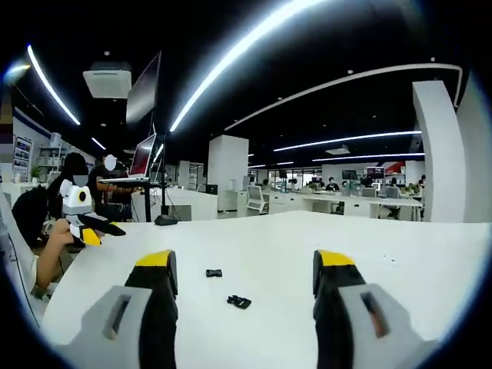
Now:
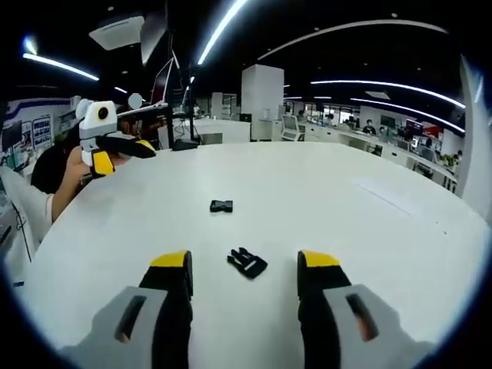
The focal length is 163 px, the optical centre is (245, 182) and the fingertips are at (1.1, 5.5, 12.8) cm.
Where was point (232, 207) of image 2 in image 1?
[221, 274]
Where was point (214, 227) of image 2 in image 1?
[211, 287]
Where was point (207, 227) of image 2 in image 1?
[204, 287]
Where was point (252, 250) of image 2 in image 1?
[241, 296]
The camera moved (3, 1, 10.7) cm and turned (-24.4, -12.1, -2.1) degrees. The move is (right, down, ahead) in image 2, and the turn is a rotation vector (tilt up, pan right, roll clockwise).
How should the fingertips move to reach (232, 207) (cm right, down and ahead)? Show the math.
Match in image 1: (221, 274)
Lens distortion: too large to triangulate
Depth by eye: about 19.6 cm
Right of the camera = (x - centre x) * depth / focal length = (232 - 245) * 19.6 / 163 = -1.6 cm
Down from the camera = (y - centre y) * depth / focal length = (207 - 182) * 19.6 / 163 = 3.0 cm
Offset = (right, down, depth) - fingertips = (-1.6, 3.0, 19.6) - (1.1, 5.5, 12.8) = (-2.7, -2.5, 6.8) cm
If I closed now, would that point be between the fingertips? no
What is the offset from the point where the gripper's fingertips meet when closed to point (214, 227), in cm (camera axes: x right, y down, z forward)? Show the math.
Match in image 1: (211, 287)
Lens distortion: too large to triangulate
Depth by eye: about 16.8 cm
Right of the camera: about -3.3 cm
Down from the camera: about 4.9 cm
Offset = (right, down, depth) - fingertips = (-3.3, 4.9, 16.8) - (1.1, 5.5, 12.8) = (-4.4, -0.6, 4.0) cm
If I closed now, would that point be between the fingertips? no
